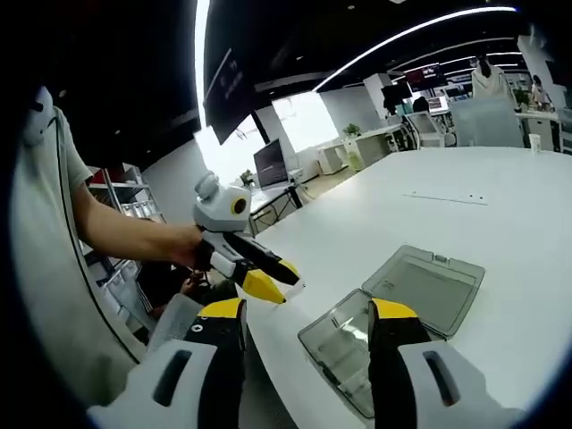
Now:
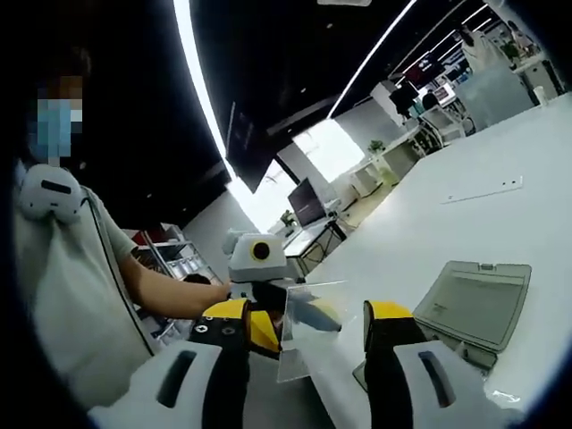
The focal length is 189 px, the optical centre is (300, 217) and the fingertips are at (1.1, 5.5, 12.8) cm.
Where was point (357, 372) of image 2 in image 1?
[302, 334]
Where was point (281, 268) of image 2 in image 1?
[245, 223]
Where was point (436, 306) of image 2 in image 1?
[386, 283]
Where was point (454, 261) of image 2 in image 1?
[409, 246]
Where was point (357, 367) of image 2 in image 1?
[304, 329]
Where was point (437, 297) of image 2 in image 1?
[388, 275]
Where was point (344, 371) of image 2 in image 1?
[289, 330]
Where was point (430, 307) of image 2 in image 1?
[380, 283]
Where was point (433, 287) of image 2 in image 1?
[385, 266]
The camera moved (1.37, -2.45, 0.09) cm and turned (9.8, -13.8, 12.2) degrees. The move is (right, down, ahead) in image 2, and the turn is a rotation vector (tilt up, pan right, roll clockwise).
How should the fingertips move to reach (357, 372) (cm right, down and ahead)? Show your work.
Match in image 1: (302, 334)
Lens distortion: too large to triangulate
Estimated depth: about 18.7 cm
Right of the camera: about 7.8 cm
Down from the camera: about 21.4 cm
Offset = (right, down, depth) - fingertips = (7.8, 21.4, 18.7) - (1.1, 5.5, 12.8) = (6.7, 15.9, 5.9) cm
Would closing now pinch that exact spot? no
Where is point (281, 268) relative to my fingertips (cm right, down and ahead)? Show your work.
Match in image 1: (245, 223)
Lens distortion: too large to triangulate
Estimated depth: about 24.7 cm
Right of the camera: about -2.6 cm
Down from the camera: about 6.9 cm
Offset = (right, down, depth) - fingertips = (-2.6, 6.9, 24.7) - (1.1, 5.5, 12.8) = (-3.7, 1.4, 11.9) cm
Would closing now pinch that exact spot? no
